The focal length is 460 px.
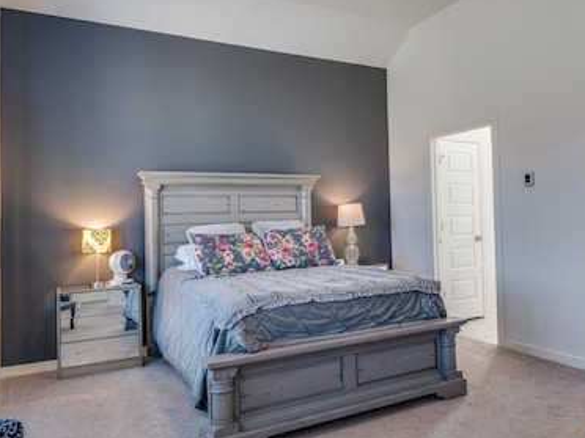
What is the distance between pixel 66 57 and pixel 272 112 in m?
1.90

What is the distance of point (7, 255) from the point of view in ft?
12.4

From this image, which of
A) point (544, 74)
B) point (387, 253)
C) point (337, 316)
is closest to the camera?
point (337, 316)

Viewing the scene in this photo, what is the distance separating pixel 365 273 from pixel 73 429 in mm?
2092

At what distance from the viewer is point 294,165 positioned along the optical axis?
4.93 m

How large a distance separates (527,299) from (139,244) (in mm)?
3455

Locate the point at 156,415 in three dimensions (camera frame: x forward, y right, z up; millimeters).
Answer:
(2892, -842, -1231)

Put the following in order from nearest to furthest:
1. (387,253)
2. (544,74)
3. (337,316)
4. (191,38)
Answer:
1. (337,316)
2. (544,74)
3. (191,38)
4. (387,253)

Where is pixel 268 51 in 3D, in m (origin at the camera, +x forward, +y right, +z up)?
(4.82, -0.24, 1.75)

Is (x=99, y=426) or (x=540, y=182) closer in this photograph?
(x=99, y=426)

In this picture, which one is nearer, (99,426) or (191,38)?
(99,426)

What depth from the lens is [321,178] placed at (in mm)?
5072

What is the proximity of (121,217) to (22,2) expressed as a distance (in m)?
1.87

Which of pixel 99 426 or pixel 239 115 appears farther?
pixel 239 115

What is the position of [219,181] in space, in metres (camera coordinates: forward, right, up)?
(4.40, -0.68, 0.36)

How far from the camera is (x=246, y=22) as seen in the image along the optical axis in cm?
448

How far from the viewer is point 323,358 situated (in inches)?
103

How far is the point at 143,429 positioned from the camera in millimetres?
2699

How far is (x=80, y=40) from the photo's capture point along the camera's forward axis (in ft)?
13.4

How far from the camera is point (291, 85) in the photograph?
4942 mm

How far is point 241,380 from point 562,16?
11.7ft

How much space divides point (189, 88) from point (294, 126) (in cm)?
114

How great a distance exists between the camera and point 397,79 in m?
5.32
